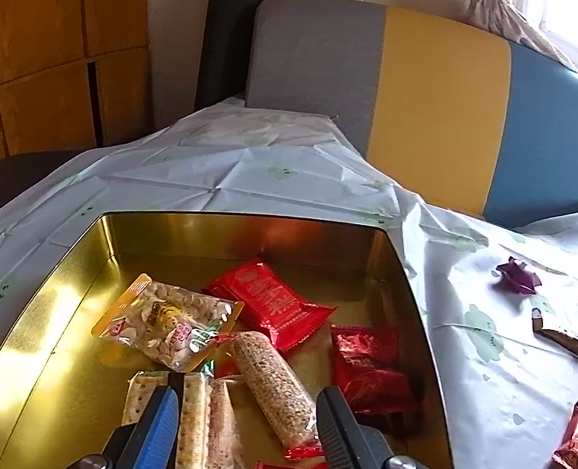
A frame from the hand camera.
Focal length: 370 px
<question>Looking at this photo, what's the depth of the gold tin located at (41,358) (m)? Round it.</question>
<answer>0.22 m</answer>
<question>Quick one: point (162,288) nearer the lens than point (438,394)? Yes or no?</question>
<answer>no</answer>
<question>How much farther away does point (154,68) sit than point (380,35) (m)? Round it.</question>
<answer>0.43 m</answer>
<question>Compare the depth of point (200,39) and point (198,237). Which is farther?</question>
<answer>point (200,39)</answer>
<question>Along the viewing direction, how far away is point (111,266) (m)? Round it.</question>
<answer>0.33 m</answer>
